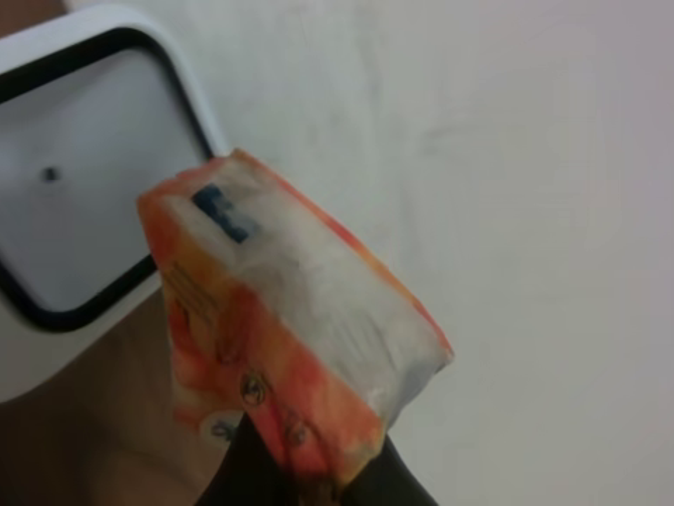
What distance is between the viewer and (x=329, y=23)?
0.607ft

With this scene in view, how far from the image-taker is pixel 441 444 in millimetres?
295

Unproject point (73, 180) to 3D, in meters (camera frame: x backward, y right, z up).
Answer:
(-0.133, -0.081, 0.022)

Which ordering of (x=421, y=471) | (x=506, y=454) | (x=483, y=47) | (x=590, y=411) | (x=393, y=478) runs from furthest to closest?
1. (x=421, y=471)
2. (x=506, y=454)
3. (x=590, y=411)
4. (x=483, y=47)
5. (x=393, y=478)

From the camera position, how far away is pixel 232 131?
0.221 metres

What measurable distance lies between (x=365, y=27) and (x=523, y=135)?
0.248ft

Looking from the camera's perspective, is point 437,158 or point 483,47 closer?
point 483,47

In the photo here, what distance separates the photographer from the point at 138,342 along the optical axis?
248mm

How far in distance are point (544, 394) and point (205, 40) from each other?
246 mm

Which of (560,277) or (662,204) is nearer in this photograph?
(662,204)

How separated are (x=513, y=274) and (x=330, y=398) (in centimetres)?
17.2

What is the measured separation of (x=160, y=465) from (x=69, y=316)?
162 mm

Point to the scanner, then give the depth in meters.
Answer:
[32,197], 0.125 meters

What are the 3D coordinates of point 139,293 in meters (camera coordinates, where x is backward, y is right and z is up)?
(-0.154, -0.069, -0.014)

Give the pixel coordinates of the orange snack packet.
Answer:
[287, 323]

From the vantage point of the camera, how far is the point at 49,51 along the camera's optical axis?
122 millimetres

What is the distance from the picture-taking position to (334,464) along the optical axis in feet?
0.223

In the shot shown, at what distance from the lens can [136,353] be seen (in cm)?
24.7

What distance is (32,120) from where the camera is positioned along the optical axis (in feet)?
0.399
